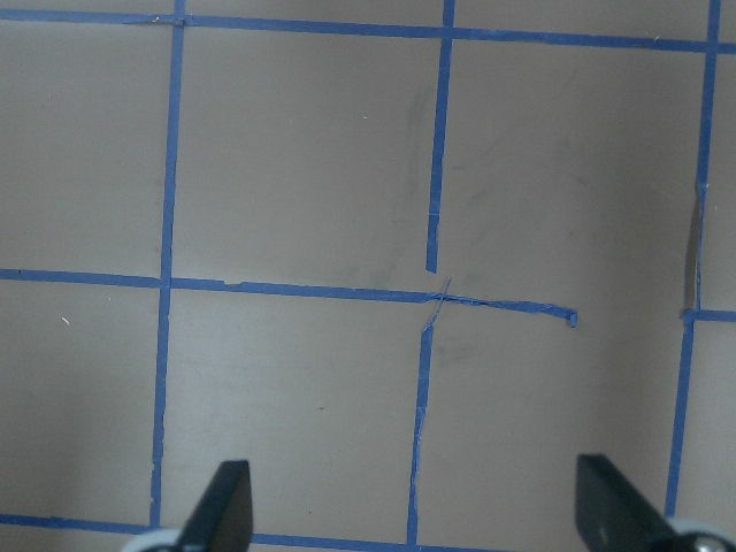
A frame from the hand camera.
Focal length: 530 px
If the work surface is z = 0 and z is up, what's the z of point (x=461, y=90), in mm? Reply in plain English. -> It's 0 mm up.
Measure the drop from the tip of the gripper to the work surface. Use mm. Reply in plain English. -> I'd estimate 329 mm.
